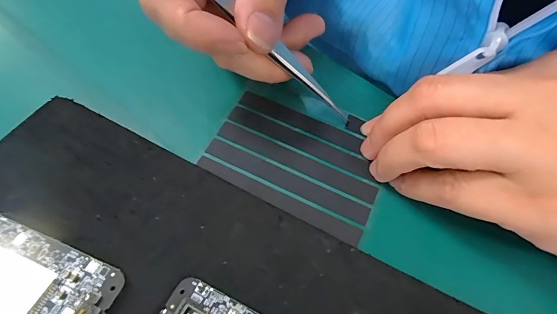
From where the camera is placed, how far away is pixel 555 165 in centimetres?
11.1

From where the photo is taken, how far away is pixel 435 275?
0.496ft

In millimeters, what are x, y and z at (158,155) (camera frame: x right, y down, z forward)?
(-60, -1, 168)

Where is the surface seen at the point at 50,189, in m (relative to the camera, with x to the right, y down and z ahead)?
(-0.107, 0.015, 0.156)

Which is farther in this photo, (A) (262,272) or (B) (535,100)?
(A) (262,272)

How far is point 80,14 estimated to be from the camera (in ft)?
1.070

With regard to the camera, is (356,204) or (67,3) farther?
(67,3)

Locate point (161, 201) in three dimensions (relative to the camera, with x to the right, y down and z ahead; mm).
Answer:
(-54, 20, 155)

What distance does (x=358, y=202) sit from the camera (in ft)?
0.557

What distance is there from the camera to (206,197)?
0.157 m

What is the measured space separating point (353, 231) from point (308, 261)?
0.031m

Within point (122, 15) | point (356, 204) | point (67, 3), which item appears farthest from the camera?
point (122, 15)

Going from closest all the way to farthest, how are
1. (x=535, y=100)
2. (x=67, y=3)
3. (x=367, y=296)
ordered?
(x=535, y=100)
(x=367, y=296)
(x=67, y=3)

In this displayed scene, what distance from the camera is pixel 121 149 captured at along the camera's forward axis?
0.167m

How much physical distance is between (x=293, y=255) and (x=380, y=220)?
49 mm

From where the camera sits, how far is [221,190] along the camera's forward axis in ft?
0.522

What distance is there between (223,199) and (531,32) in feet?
0.467

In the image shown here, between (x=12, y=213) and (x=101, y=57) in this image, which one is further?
(x=101, y=57)

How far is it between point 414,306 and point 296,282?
0.049 metres

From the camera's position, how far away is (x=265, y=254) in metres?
0.145

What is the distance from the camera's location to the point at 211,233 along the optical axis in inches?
5.84

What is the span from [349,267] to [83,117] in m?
0.154

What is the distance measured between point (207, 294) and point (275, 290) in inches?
1.07
